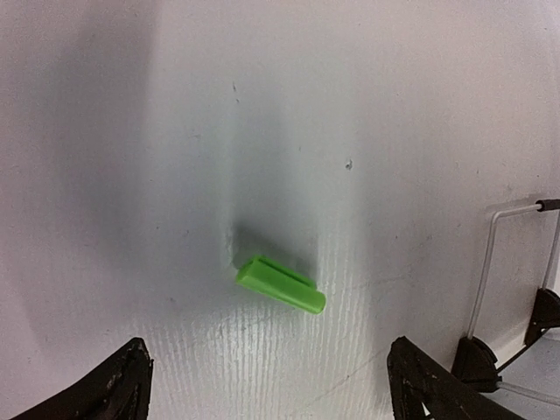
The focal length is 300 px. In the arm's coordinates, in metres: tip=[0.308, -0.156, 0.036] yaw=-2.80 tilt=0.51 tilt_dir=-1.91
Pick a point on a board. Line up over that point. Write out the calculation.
Board: at (521, 280)
Spot straight below the gripper: (246, 314)
Offset right in the image ≈ 0.260 m
Offset up in the image ≈ -0.026 m, after correcting for the viewing angle (in raw pixels, the point is above the landing spot)
Image right, in the arm's axes = (cos(yaw), sin(yaw)) = (cos(-2.80), sin(-2.80)) = (-0.942, -0.335)
Image up, in the arm's axes = (-sin(yaw), cos(yaw)) = (0.335, -0.942)
Move = offset right × image right + offset up × image up = 0.260 × (-0.942, -0.335) + (-0.026) × (0.335, -0.942) = (-0.254, -0.063) m
New position = tip + move = (0.308, -0.156) + (-0.254, -0.063) = (0.054, -0.219) m
Distance to move = √((-0.254)² + (-0.063)²) = 0.262 m
Already lined up (within 0.02 m)? 0.262 ≥ 0.02, so no
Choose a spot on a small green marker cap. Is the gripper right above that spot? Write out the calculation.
Small green marker cap: at (280, 283)
Spot straight below the gripper: (246, 314)
Offset right in the image ≈ 0.013 m
Offset up in the image ≈ 0.018 m
Image right, in the arm's axes = (cos(yaw), sin(yaw)) = (cos(-2.80), sin(-2.80)) = (-0.942, -0.335)
Image up, in the arm's axes = (-sin(yaw), cos(yaw)) = (0.335, -0.942)
Move = offset right × image right + offset up × image up = 0.013 × (-0.942, -0.335) + 0.018 × (0.335, -0.942) = (-0.006, -0.021) m
New position = tip + move = (0.308, -0.156) + (-0.006, -0.021) = (0.302, -0.177) m
Distance to move = √((-0.006)² + (-0.021)²) = 0.022 m
Lined up (within 0.02 m)? 0.022 ≥ 0.02, so no
